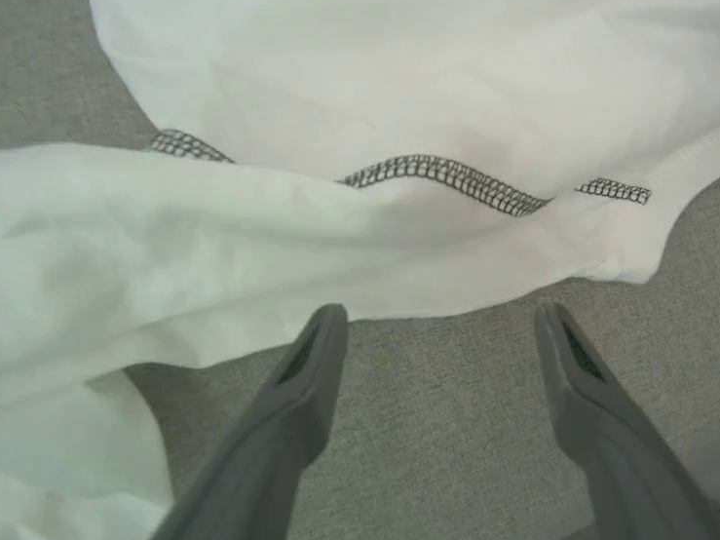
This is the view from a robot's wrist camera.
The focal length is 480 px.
**Where along the depth axis is pixel (526, 147), counting from the camera?**
6.2 inches.

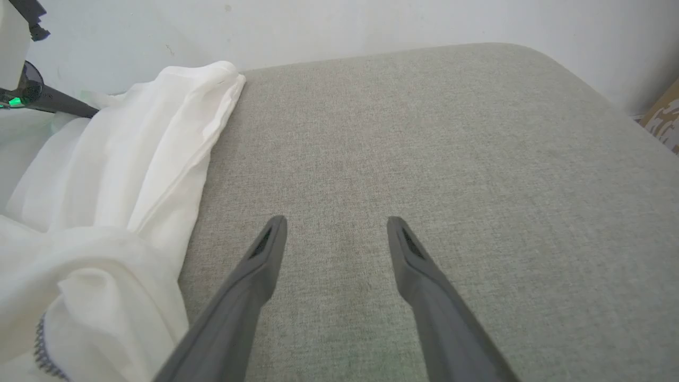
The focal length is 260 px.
**Where along the depth axis is pixel (120, 281), counting from the camera?**
4.3 inches.

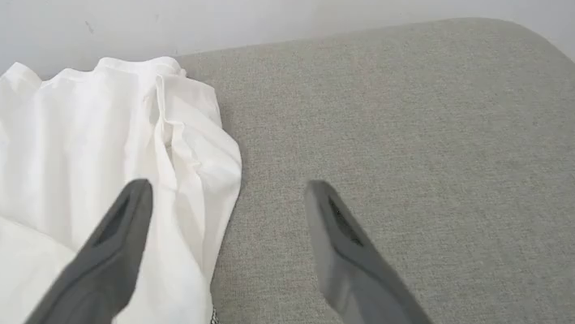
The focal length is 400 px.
**Where along the depth axis is pixel (76, 291), counting from the camera?**
2.7 inches.

